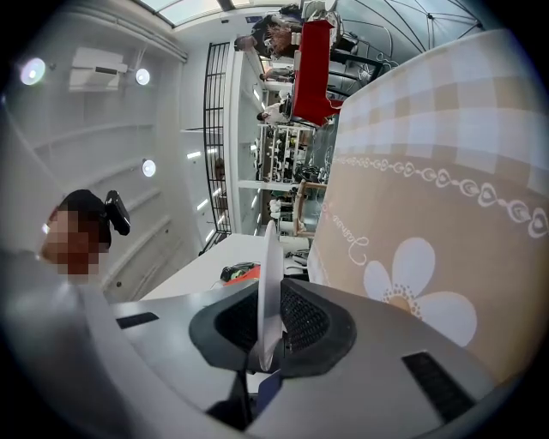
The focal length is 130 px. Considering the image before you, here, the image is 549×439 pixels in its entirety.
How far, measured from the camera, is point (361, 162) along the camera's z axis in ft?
0.724

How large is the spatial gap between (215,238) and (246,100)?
19.337ft

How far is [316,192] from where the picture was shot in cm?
262.9

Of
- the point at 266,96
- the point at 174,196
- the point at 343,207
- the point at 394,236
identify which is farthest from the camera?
the point at 266,96

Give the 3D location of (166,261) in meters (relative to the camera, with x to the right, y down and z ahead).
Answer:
(-5.510, 2.289, 5.239)

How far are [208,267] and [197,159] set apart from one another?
589.1 cm

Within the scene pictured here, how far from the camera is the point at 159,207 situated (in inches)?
182.76

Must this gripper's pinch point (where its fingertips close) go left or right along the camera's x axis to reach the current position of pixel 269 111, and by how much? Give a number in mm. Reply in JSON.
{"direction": "left", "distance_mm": 141}

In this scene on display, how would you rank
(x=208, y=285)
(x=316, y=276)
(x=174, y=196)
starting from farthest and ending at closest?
(x=174, y=196) → (x=208, y=285) → (x=316, y=276)

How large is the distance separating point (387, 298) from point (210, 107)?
540.7 cm

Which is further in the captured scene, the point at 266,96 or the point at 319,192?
the point at 266,96

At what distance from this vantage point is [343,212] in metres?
0.290

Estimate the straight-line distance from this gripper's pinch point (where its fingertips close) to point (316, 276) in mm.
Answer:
372

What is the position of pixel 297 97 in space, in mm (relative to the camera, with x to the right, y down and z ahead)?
(150, -854, 733)

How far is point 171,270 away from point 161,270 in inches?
29.61

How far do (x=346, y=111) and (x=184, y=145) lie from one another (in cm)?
684.9

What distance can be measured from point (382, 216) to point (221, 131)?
5.245 metres

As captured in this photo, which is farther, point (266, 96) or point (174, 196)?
point (266, 96)

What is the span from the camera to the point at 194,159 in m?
5.641

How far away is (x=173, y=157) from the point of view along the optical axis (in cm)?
428.5

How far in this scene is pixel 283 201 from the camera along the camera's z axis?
324.99 inches

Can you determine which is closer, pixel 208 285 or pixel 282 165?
pixel 208 285

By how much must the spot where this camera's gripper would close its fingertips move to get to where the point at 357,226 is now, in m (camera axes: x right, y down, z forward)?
(0.165, -0.033, 0.123)

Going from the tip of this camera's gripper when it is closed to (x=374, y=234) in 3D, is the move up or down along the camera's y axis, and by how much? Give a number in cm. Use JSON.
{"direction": "up", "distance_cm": 2.4}

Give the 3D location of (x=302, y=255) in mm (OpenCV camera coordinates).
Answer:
(507, 764, 2441)

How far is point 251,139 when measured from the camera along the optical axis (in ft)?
17.083

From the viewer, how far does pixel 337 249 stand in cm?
30.1
